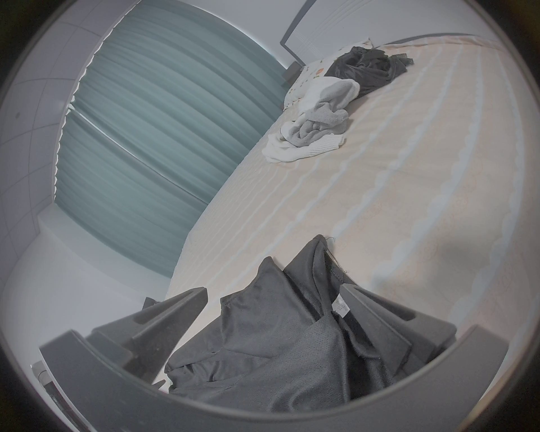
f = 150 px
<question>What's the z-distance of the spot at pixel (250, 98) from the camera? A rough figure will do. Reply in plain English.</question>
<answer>Roughly 1.24 metres.</answer>
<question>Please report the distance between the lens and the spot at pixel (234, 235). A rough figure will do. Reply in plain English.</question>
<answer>0.43 metres, roughly.</answer>
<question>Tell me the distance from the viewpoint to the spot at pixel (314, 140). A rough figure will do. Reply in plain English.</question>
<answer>I'd estimate 0.31 metres.</answer>
